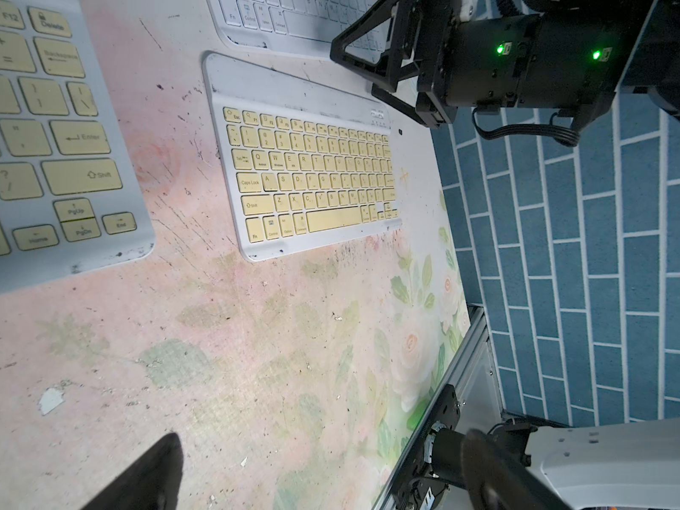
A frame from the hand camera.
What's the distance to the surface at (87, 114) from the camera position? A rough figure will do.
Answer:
143 mm
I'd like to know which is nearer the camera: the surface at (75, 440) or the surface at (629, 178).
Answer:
the surface at (75, 440)
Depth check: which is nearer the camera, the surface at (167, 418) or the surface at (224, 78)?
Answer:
the surface at (167, 418)
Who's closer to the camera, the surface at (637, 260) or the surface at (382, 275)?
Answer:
the surface at (382, 275)
